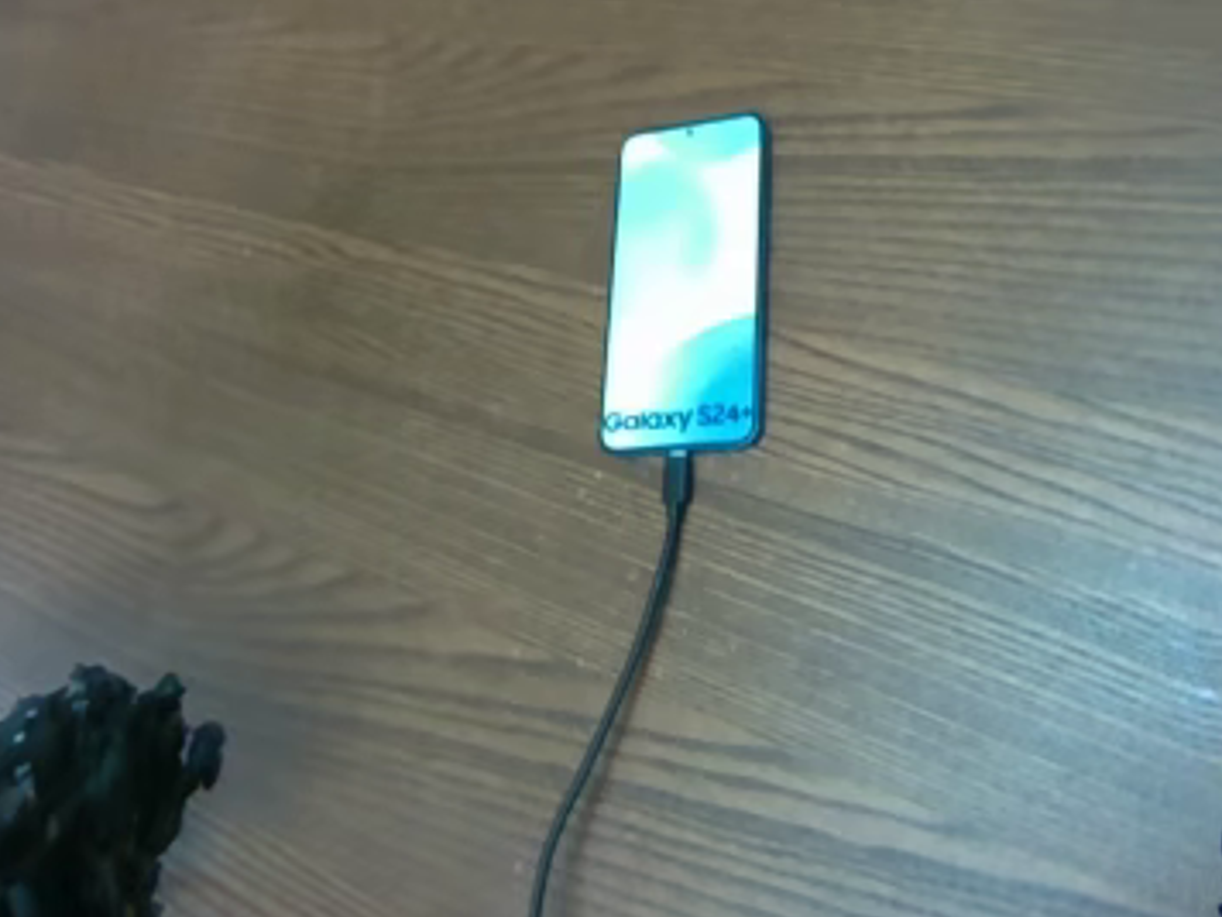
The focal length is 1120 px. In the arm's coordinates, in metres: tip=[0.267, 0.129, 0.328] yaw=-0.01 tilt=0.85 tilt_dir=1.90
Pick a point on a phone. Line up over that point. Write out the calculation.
Phone: pixel (688, 259)
Where the gripper would land: (1061, 742)
Gap right in the picture ≈ -0.146 m
Gap up in the picture ≈ 0.206 m
Picture right, in the arm's axes = (cos(yaw), sin(yaw)) = (cos(-0.01), sin(-0.01)) = (1.000, -0.010)
Picture up, in the arm's axes = (-sin(yaw), cos(yaw)) = (0.010, 1.000)
Move = gap right * picture right + gap up * picture up = -0.146 * (1.000, -0.010) + 0.206 * (0.010, 1.000) = (-0.144, 0.207) m
Goal = tip + move = (0.267, 0.129) + (-0.144, 0.207) = (0.123, 0.336) m
Distance to move = sqrt((-0.144)^2 + 0.207^2) = 0.252 m
Lined up before the move (within 0.02 m)? 0.252 >= 0.02, so no
